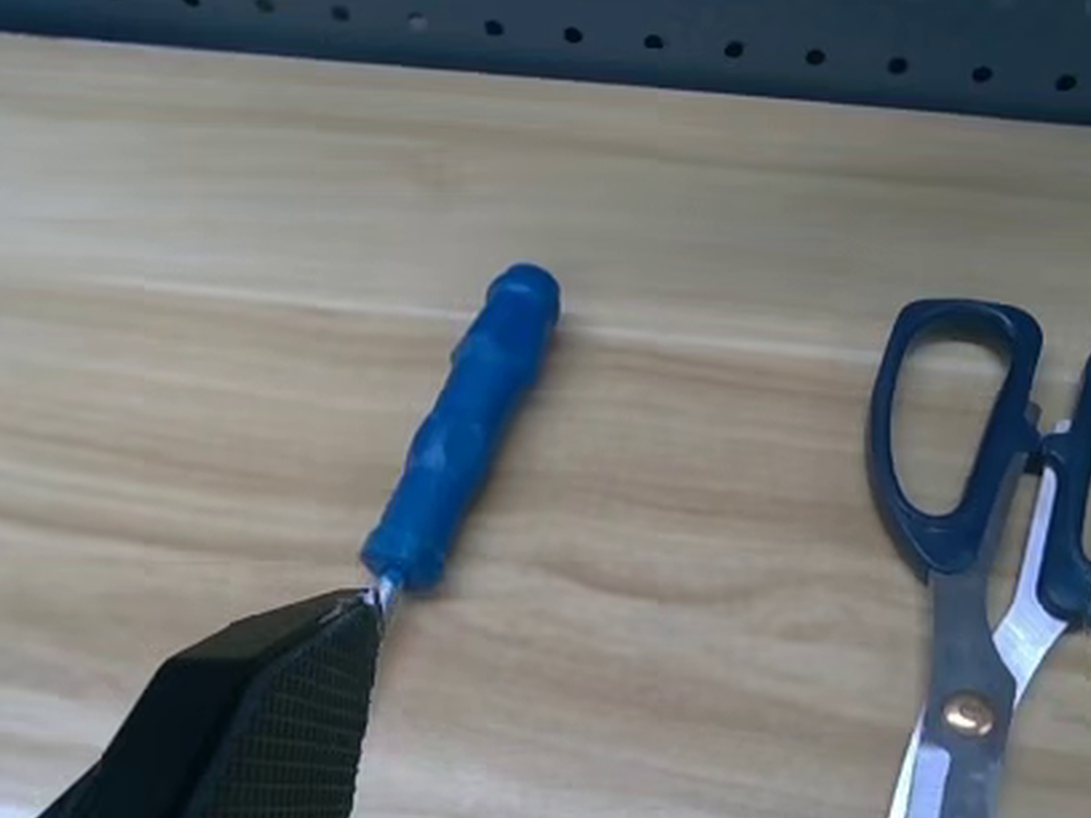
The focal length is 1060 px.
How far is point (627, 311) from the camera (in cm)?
30.1
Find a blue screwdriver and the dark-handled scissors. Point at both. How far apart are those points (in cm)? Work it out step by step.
Blue screwdriver: pixel (461, 426), depth ≈ 25.6 cm
Dark-handled scissors: pixel (969, 653), depth ≈ 23.3 cm
Gap across the image ≈ 12.7 cm
Depth gap = 25.6 - 23.3 = 2.3 cm
Total distance = √(gap across the image² + depth gap²) = √(12.7² + 2.3²) = 12.9 cm
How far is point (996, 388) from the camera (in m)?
0.285
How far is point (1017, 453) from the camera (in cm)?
25.9
